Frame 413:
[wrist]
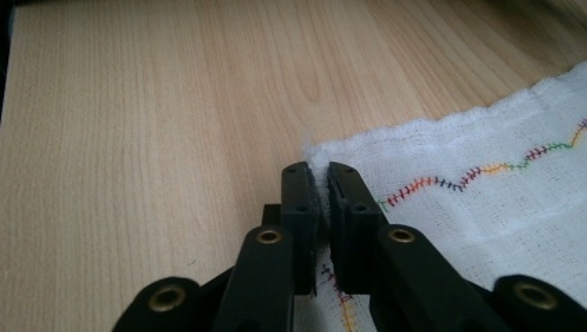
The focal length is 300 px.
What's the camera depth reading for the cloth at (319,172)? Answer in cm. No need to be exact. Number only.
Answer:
10
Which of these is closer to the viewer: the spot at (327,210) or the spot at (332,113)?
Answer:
spot at (327,210)
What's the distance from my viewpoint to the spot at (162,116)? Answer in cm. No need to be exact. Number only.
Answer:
13
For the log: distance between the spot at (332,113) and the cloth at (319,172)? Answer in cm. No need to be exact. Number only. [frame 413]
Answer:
4
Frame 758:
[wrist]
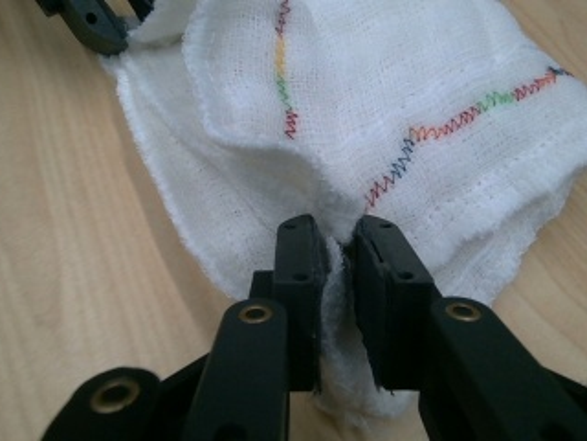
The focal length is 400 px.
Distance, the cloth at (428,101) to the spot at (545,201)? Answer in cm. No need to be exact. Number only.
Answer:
4
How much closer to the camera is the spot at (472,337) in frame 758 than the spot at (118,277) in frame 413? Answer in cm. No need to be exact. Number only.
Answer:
4
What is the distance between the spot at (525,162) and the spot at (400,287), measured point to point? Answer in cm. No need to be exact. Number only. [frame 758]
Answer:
6
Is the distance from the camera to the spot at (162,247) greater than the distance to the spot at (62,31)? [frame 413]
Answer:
no
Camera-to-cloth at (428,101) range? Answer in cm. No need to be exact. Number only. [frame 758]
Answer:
11
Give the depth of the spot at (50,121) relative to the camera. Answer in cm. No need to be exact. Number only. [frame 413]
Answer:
12
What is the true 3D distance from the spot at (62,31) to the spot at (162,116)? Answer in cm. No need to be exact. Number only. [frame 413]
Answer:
7
